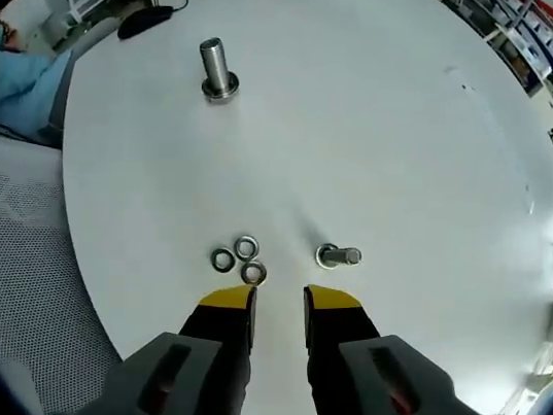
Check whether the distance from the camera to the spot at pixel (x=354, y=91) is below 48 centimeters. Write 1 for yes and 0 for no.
1

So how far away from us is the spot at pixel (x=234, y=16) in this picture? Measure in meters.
approx. 0.235 meters

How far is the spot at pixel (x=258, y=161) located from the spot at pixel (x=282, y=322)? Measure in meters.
approx. 0.139 meters

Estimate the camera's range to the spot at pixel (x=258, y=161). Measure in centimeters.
approx. 18.6 centimeters

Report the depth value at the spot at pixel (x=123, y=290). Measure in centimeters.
approx. 15.7 centimeters

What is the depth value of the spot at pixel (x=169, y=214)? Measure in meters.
approx. 0.174 meters

